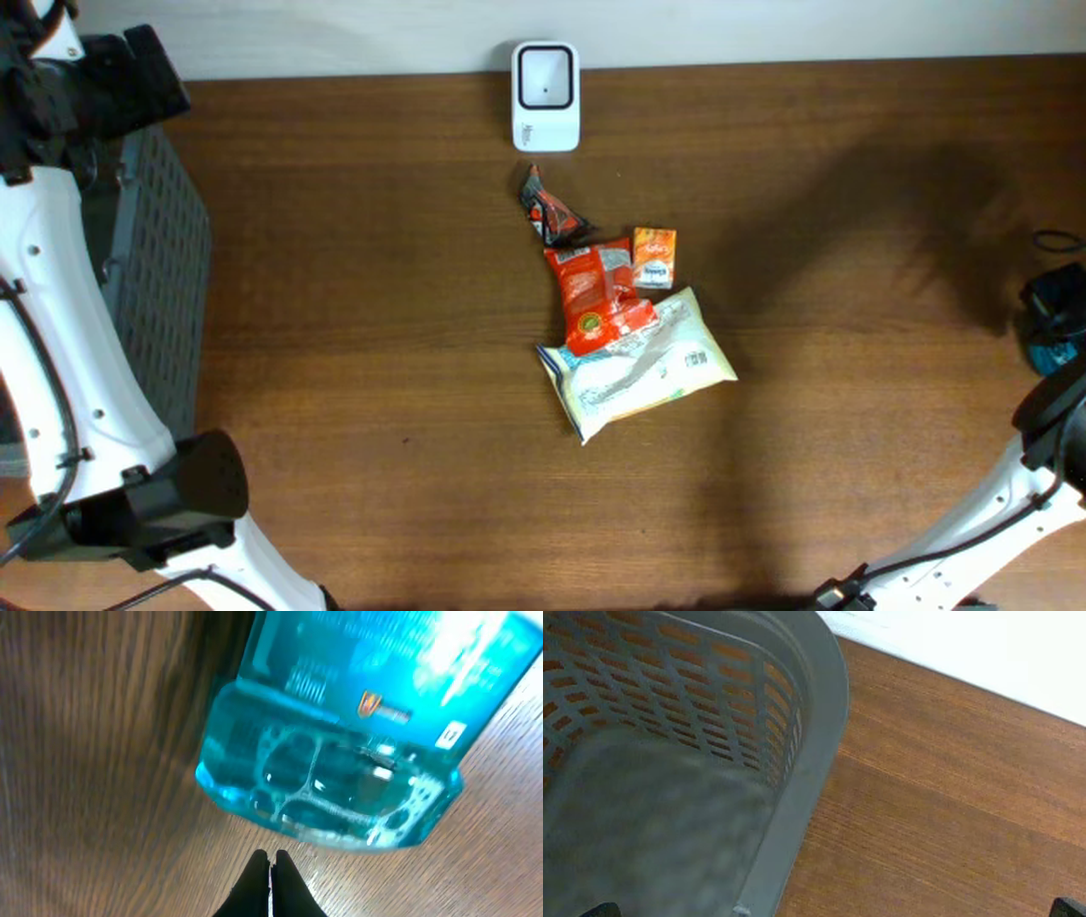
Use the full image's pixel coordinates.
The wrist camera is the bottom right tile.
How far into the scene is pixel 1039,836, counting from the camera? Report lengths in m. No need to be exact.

It's about 0.46 metres away.

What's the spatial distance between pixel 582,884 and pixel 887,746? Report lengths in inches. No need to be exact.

About 14 inches.

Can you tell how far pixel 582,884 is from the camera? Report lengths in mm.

I'd estimate 421 millimetres.

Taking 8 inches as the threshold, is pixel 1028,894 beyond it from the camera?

yes

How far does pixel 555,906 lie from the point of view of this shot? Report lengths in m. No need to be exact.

0.41 metres.

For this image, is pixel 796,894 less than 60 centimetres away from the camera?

yes

